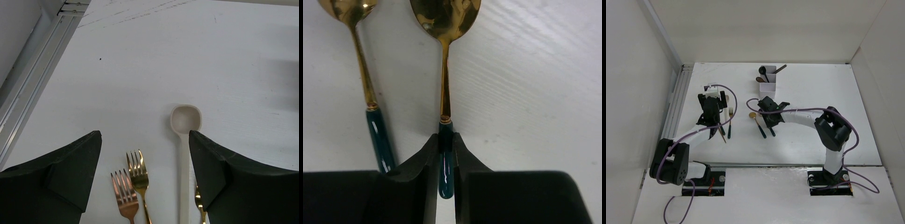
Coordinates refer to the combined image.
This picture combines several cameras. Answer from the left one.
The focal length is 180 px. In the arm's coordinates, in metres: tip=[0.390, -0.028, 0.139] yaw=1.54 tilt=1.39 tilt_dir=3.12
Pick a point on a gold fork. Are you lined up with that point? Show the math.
Gold fork: at (136, 170)
Where the gripper would land if lowered straight down: (150, 167)
Gap right in the picture ≈ -0.020 m
Gap up in the picture ≈ -0.005 m
Picture right, in the arm's axes = (cos(yaw), sin(yaw)) = (cos(1.54), sin(1.54)) = (0.031, 1.000)
Picture up, in the arm's axes = (-sin(yaw), cos(yaw)) = (-1.000, 0.031)
Move = gap right · picture right + gap up · picture up = -0.020 · (0.031, 1.000) + (-0.005) · (-1.000, 0.031) = (0.004, -0.020) m
Target = tip + move = (0.390, -0.028) + (0.004, -0.020) = (0.394, -0.048) m
Distance to move = √(0.004² + (-0.020)²) = 0.02040 m
Lined up (within 0.02 m)? 0.02040 ≥ 0.02, so no
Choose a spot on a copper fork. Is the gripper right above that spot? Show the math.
Copper fork: at (124, 196)
Where the gripper would land if lowered straight down: (150, 167)
Gap right in the picture ≈ -0.036 m
Gap up in the picture ≈ -0.038 m
Picture right, in the arm's axes = (cos(yaw), sin(yaw)) = (cos(1.54), sin(1.54)) = (0.031, 1.000)
Picture up, in the arm's axes = (-sin(yaw), cos(yaw)) = (-1.000, 0.031)
Move = gap right · picture right + gap up · picture up = -0.036 · (0.031, 1.000) + (-0.038) · (-1.000, 0.031) = (0.037, -0.037) m
Target = tip + move = (0.390, -0.028) + (0.037, -0.037) = (0.427, -0.065) m
Distance to move = √(0.037² + (-0.037)²) = 0.052 m
Lined up (within 0.02 m)? 0.052 ≥ 0.02, so no
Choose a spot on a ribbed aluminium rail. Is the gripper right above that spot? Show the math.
Ribbed aluminium rail: at (32, 79)
Where the gripper would land if lowered straight down: (150, 167)
Gap right in the picture ≈ -0.238 m
Gap up in the picture ≈ 0.178 m
Picture right, in the arm's axes = (cos(yaw), sin(yaw)) = (cos(1.54), sin(1.54)) = (0.031, 1.000)
Picture up, in the arm's axes = (-sin(yaw), cos(yaw)) = (-1.000, 0.031)
Move = gap right · picture right + gap up · picture up = -0.238 · (0.031, 1.000) + 0.178 · (-1.000, 0.031) = (-0.185, -0.232) m
Target = tip + move = (0.390, -0.028) + (-0.185, -0.232) = (0.205, -0.260) m
Distance to move = √((-0.185)² + (-0.232)²) = 0.297 m
Lined up (within 0.02 m)? 0.297 ≥ 0.02, so no
